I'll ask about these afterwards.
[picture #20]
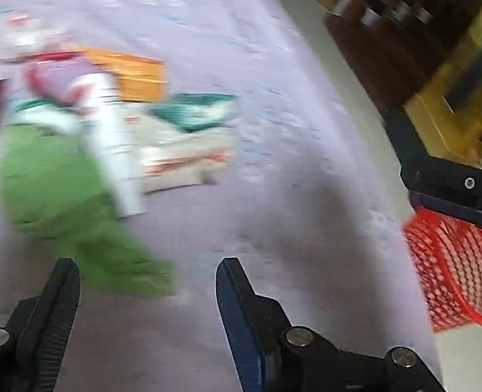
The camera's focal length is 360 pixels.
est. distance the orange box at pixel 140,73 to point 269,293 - 8.9 inches
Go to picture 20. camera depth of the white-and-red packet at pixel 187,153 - 10.3 inches
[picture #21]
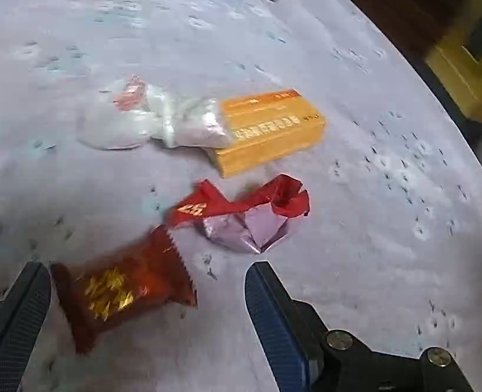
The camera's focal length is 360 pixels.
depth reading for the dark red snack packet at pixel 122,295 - 6.5 inches
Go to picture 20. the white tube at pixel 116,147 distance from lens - 8.4 inches
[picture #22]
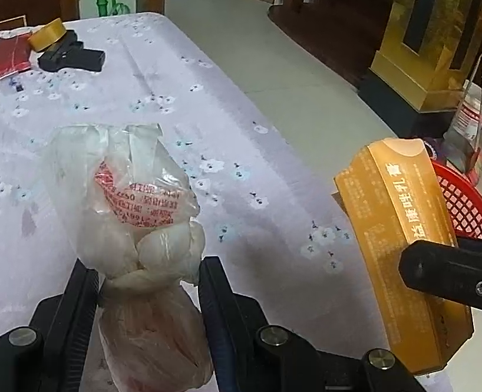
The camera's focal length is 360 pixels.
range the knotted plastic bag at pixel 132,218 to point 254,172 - 12.8 inches
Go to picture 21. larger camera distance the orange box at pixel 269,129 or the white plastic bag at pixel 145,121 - the orange box
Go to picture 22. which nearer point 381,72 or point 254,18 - point 381,72
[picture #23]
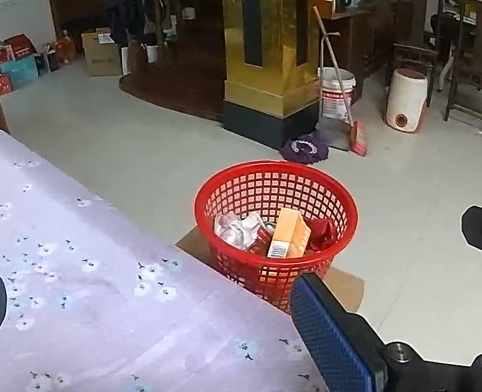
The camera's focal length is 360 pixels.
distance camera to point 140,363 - 11.8 inches
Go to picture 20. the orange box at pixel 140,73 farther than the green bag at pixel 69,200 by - 4.7 inches
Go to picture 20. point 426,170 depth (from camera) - 6.9 inches
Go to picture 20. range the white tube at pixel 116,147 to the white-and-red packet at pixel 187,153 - 2.4 inches
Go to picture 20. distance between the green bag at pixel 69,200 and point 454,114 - 83.0 inches
